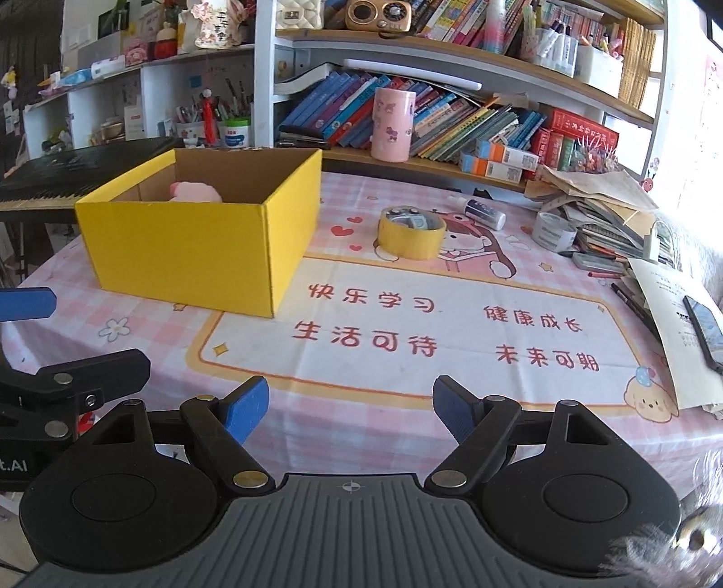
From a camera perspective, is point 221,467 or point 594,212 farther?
point 594,212

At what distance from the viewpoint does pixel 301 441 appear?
259 millimetres

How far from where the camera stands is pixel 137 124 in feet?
2.551

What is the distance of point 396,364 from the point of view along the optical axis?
0.287 metres

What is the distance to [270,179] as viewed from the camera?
440 mm

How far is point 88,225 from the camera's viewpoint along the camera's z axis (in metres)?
0.277

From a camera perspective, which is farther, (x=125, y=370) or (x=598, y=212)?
(x=598, y=212)

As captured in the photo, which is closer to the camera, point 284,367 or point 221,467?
point 221,467

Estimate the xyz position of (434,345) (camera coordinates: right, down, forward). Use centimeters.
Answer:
(8.1, 4.2, 30.8)

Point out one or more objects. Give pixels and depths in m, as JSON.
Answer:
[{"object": "printed mat", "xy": [406, 325], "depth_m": 0.329}, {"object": "grey tape roll", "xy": [553, 232], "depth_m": 0.486}, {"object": "small white bottle", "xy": [484, 212], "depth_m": 0.535}, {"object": "checked tablecloth", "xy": [136, 325], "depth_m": 0.295}, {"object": "yellow box", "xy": [199, 253], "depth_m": 0.281}, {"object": "pink plush toy", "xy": [196, 192], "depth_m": 0.394}]

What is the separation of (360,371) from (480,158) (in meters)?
0.604

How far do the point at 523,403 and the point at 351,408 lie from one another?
0.492 feet

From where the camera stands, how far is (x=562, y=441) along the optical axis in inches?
2.40

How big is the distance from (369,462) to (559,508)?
245 millimetres

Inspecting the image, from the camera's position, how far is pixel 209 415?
7.8 cm

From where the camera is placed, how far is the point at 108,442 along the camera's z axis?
0.061m

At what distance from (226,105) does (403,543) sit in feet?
3.519

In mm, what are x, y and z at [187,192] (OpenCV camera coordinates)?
(-211, -141, 391)
